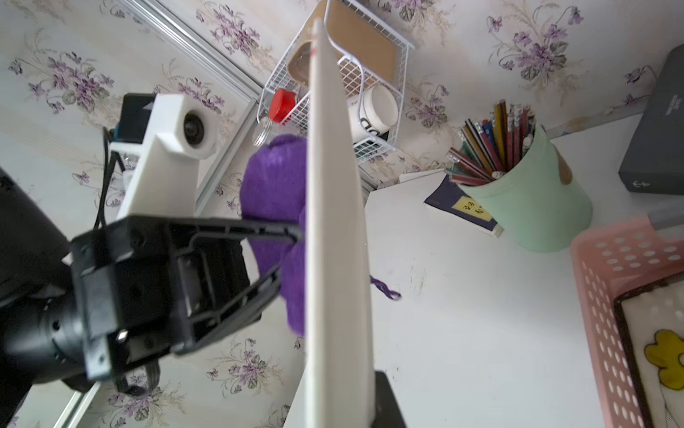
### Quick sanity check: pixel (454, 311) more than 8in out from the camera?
Yes

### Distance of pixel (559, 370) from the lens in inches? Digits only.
12.9

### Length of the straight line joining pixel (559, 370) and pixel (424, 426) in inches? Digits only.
7.7

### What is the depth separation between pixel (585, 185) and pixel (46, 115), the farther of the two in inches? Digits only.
5.7

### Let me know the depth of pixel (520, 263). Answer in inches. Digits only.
16.6

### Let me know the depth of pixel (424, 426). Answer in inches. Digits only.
16.4

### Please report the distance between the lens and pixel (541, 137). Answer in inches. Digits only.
12.5

